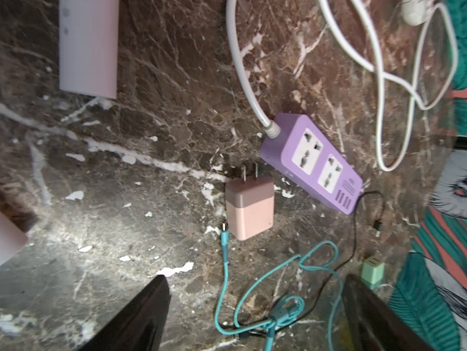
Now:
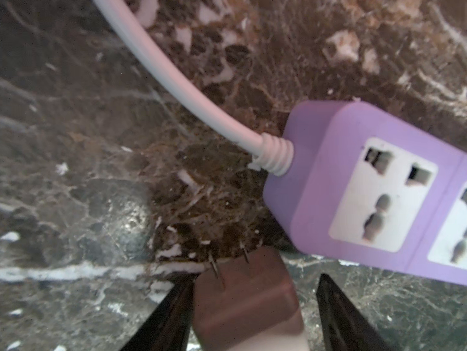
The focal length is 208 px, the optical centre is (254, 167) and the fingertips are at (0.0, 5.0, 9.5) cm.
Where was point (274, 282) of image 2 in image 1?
[267, 181]
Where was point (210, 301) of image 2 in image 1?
[240, 186]
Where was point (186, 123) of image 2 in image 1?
[240, 107]
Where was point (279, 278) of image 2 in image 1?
[268, 180]
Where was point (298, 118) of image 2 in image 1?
[280, 118]
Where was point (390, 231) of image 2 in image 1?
[308, 166]
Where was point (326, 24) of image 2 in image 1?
[292, 86]
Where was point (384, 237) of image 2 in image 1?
[306, 167]
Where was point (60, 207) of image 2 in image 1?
[180, 130]
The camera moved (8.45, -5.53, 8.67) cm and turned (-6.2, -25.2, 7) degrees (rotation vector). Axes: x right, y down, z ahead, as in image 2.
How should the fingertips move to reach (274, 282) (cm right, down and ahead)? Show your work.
In image 1: (267, 181)
Lens distortion: small
Without the rotation = (267, 181) rotated by (6.2, 25.2, -7) degrees = (368, 150)
Parallax in y = 150 - 282 = -132 px
Pixels from centre = 150 - 167 = -17 px
Depth = (focal length × move down - pixels from centre × move ahead) / parallax = (208 × (-5.53) - (-17) × 8.67) / (-132) = (-1150.24 - (-147.39)) / (-132) = -1002.85 / (-132) = 7.6 cm
Right of the camera ≈ 0.7 cm
Down from the camera ≈ 3.9 cm
From the fingertips = (right, down, depth) - fingertips = (0.7, 3.9, 7.6) - (0.0, 5.0, 9.5) = (0.7, -1.1, -1.9) cm
Would closing now pinch that exact spot? no
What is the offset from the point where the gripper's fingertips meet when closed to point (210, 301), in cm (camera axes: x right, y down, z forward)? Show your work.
In image 1: (240, 186)
Lens distortion: small
Without the rotation = (240, 186) rotated by (6.2, 25.2, -7) degrees = (336, 159)
Parallax in y = 159 - 301 = -142 px
Pixels from centre = 159 - 167 = -8 px
Depth = (focal length × move down - pixels from centre × move ahead) / parallax = (208 × (-5.53) - (-8) × 8.67) / (-142) = (-1150.24 - (-69.36)) / (-142) = -1080.88 / (-142) = 7.6 cm
Right of the camera ≈ -1.6 cm
Down from the camera ≈ 4.6 cm
From the fingertips = (right, down, depth) - fingertips = (-1.6, 4.6, 7.6) - (0.0, 5.0, 9.5) = (-1.6, -0.4, -1.9) cm
Would closing now pinch that exact spot? maybe
